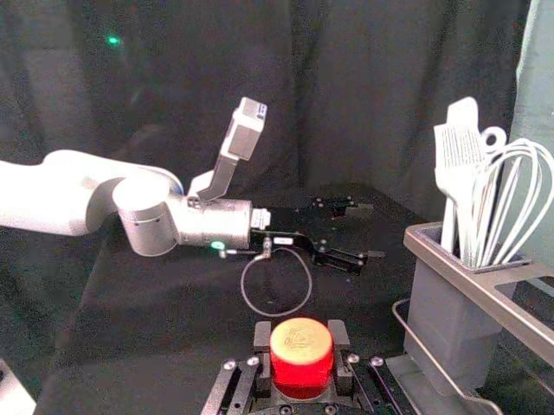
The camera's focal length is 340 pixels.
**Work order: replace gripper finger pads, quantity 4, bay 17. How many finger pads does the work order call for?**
The work order calls for 4 finger pads.

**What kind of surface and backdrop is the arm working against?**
It's a black covered surface with a dark curtain hanging behind it.

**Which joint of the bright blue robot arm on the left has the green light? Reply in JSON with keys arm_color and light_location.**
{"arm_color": "white and silver, not bright blue", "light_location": "on the silver wrist section near the gripper"}

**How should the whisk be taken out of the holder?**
Grip it gently and lift it straight up so the thin wires don't bend or snag on the other utensils.

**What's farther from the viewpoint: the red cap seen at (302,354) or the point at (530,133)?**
the point at (530,133)

